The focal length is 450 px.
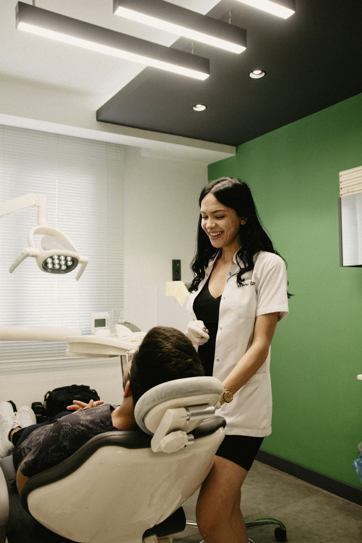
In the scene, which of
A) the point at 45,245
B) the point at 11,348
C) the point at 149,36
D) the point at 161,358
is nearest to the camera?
the point at 161,358

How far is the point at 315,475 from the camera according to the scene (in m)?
2.87

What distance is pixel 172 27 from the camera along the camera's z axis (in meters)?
1.78

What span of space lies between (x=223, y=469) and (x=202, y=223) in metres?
0.86

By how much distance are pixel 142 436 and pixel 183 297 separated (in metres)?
2.05

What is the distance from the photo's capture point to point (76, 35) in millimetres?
1922

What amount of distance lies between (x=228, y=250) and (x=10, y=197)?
7.15 feet

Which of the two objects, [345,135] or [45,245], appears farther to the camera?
[345,135]

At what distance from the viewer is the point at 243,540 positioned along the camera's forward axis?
1.42 meters

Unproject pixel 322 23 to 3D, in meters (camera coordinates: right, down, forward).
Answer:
(0.64, -1.11, 2.00)

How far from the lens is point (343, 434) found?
2752mm

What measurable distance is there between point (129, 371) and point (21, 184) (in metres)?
2.57

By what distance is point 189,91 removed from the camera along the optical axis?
271cm

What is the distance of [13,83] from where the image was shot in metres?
3.04

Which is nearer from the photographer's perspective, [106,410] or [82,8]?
[106,410]

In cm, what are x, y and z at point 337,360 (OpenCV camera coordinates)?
(99, 56, 280)

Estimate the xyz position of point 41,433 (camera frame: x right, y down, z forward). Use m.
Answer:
(-0.40, 0.46, 1.27)

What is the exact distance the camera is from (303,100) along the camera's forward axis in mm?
2812

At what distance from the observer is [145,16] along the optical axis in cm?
173

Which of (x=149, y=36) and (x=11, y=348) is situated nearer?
(x=149, y=36)

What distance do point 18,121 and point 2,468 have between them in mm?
2489

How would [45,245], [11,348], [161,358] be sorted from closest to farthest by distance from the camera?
[161,358], [45,245], [11,348]

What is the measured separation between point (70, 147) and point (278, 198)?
1664mm
